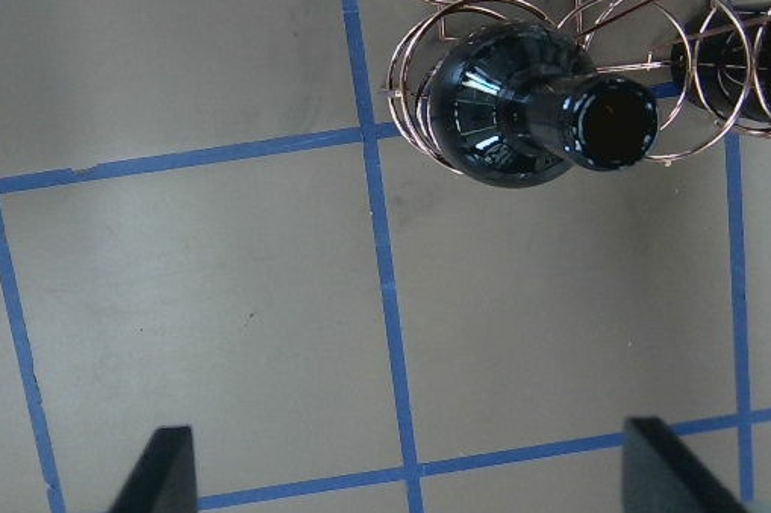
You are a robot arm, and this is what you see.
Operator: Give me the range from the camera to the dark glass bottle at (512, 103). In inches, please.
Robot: 10.2 in, roughly.
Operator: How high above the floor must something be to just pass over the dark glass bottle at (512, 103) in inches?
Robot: Its top is 9.9 in up.
